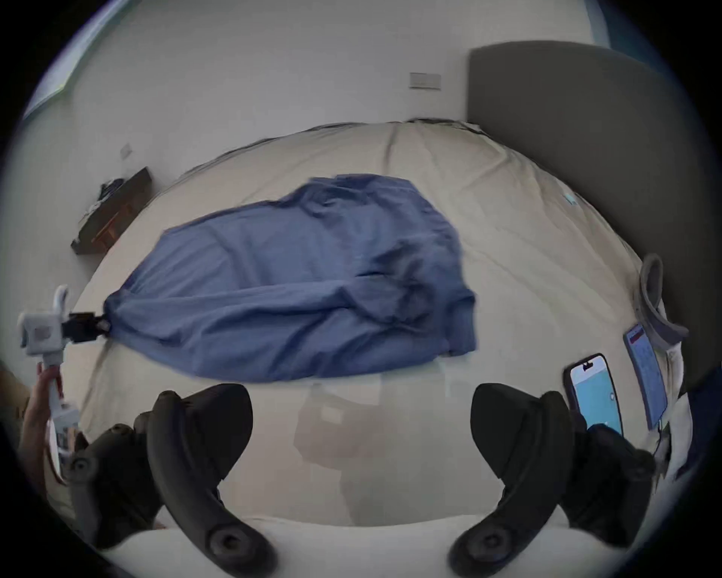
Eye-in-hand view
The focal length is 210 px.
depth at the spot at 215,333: 0.204 meters
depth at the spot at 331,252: 0.276 meters
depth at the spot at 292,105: 0.874 meters
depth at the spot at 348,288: 0.204 meters
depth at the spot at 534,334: 0.177 meters
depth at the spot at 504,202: 0.334 meters
